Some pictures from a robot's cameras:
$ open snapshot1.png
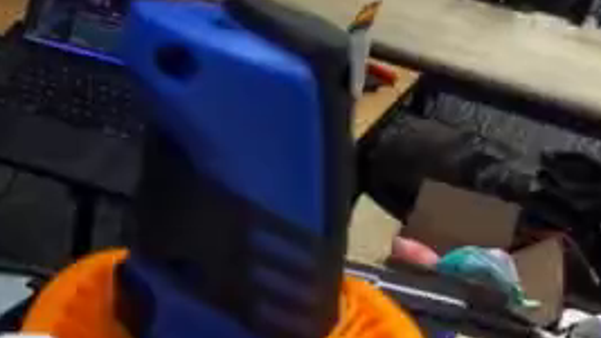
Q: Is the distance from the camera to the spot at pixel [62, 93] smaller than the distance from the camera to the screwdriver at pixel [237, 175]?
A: No.
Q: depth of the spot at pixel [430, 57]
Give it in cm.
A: Around 210.1 cm.
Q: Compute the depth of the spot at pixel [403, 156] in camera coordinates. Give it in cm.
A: Around 267.4 cm.
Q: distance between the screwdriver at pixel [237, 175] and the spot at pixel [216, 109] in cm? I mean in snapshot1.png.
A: Around 1.4 cm.
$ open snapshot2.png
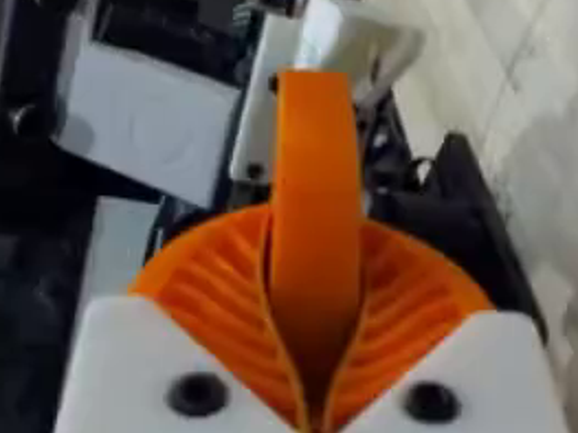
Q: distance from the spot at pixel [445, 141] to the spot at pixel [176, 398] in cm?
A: Around 48.2 cm.
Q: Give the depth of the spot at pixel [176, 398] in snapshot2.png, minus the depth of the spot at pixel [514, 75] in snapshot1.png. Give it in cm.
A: -198.4 cm.
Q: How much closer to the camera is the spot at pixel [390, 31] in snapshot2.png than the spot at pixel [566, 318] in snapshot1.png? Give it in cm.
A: 87.1 cm.
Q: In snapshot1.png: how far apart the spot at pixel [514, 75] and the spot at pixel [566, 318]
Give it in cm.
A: Around 106.8 cm.
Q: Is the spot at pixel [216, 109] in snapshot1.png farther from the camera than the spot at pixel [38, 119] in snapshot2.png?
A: No.
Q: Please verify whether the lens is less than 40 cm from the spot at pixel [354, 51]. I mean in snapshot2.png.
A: Yes.
